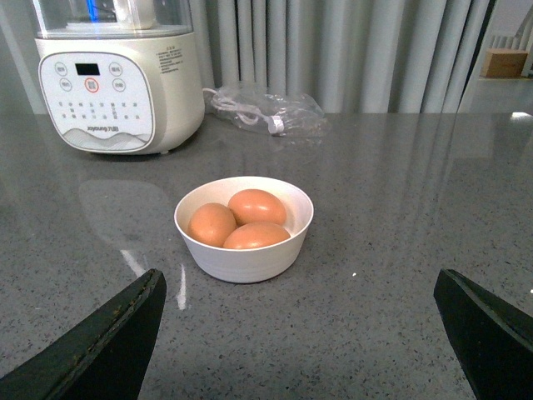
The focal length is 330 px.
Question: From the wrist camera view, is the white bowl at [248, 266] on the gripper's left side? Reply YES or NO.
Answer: YES.

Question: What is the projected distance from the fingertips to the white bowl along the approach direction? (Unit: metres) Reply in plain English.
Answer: Something like 0.119 m.

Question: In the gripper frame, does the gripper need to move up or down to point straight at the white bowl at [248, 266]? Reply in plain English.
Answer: It's down in the gripper's frame.

